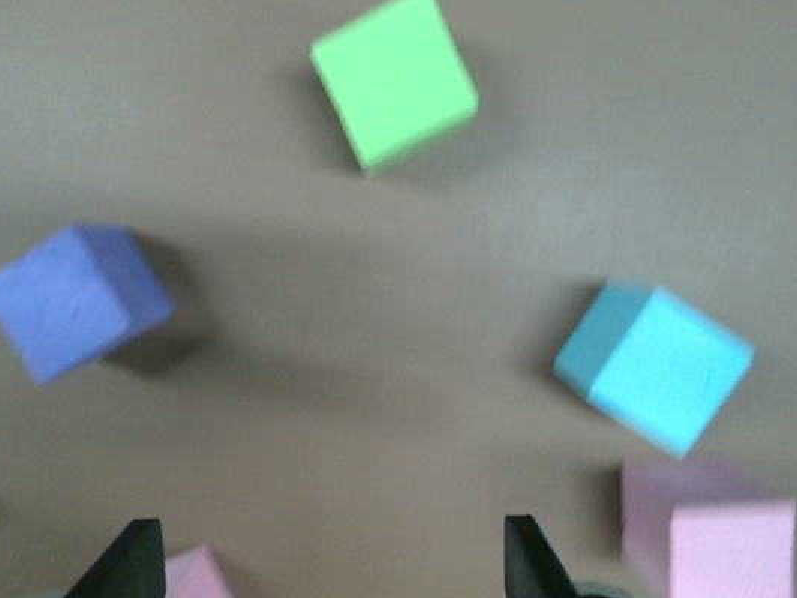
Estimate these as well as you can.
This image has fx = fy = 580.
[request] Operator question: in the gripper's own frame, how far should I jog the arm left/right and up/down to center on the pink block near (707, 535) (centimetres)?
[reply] right by 18.0 centimetres and down by 6.6 centimetres
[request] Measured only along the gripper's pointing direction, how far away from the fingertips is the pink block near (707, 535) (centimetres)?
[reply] 11.6 centimetres
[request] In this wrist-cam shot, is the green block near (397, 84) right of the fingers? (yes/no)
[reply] yes
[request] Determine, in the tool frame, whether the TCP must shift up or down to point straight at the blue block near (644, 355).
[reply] up
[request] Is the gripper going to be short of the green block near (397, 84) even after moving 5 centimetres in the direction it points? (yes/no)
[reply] yes
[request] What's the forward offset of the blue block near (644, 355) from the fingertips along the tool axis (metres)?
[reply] 0.113 metres
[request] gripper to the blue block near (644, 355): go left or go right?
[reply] right
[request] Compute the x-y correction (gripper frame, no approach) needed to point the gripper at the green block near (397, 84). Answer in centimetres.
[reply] right by 2.3 centimetres and up by 15.1 centimetres
